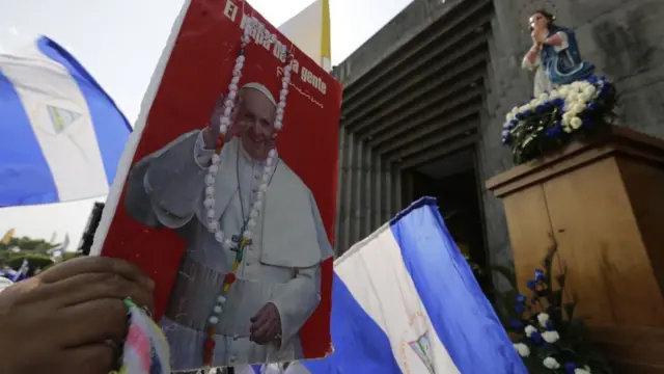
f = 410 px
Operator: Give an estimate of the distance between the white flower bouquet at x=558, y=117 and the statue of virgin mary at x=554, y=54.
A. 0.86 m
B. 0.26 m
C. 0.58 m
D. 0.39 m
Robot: C
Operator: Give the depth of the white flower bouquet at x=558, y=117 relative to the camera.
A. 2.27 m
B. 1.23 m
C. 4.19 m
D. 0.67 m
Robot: A
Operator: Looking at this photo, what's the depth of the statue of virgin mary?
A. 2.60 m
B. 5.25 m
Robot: A
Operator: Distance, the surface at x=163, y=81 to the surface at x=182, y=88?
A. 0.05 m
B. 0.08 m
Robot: A
